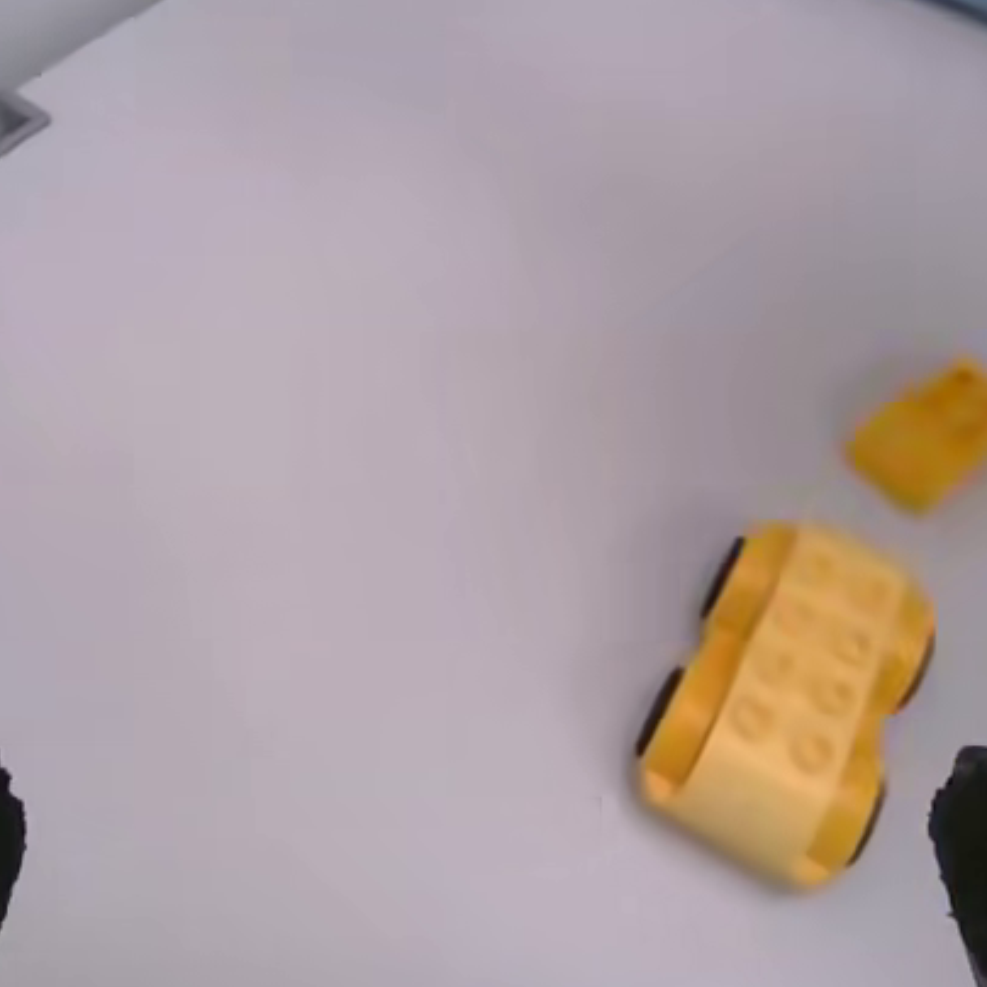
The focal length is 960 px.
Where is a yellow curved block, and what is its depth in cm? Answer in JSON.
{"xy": [756, 751], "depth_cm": 23.3}
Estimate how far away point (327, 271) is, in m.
0.37
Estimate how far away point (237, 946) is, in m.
0.24
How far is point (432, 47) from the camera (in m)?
0.44
